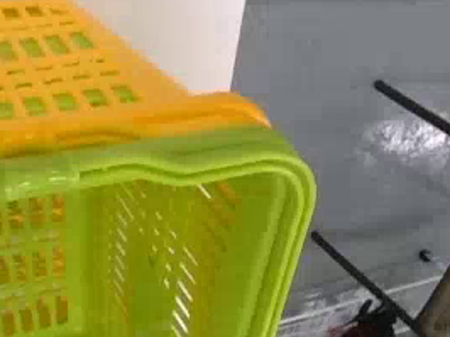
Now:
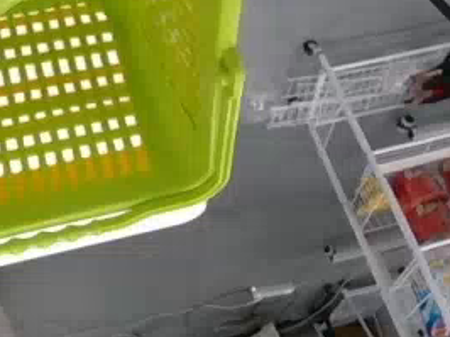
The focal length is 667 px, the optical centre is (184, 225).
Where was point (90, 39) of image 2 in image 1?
out of view
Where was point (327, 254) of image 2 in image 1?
out of view
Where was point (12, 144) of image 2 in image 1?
out of view
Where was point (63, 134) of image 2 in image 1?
out of view
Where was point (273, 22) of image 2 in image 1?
hidden
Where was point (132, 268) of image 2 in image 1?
out of view
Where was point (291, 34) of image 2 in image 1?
hidden
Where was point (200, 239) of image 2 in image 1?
out of view
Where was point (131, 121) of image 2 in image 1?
out of view
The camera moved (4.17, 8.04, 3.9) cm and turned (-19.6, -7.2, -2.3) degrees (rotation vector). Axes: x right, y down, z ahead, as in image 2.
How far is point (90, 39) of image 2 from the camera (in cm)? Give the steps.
Match in image 1: out of view, so can't triangulate
Estimated depth ≈ 49.1 cm
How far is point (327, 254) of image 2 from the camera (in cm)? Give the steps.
Match in image 1: out of view, so can't triangulate
Estimated depth ≈ 322.7 cm
